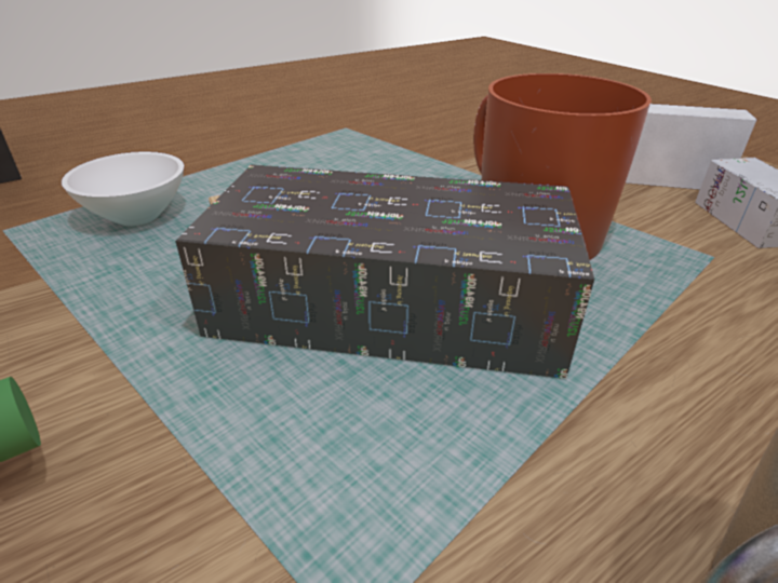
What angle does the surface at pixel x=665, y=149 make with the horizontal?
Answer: 90 deg
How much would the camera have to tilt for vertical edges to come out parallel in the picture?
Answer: 35 deg
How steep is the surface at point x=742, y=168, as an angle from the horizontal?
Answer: 0 deg
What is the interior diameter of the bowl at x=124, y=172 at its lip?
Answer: 7.6cm
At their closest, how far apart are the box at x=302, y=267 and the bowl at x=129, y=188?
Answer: 7.5cm
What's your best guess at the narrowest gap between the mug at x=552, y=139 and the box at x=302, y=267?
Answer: 0.6cm
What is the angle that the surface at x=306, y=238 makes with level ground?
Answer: 0 deg
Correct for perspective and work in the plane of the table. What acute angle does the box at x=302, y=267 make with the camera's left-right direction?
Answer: 9 deg
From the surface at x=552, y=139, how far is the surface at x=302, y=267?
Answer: 16.4cm
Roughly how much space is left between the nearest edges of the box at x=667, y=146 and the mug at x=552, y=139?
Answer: 8.4cm
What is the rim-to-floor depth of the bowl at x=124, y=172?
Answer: 3.5cm
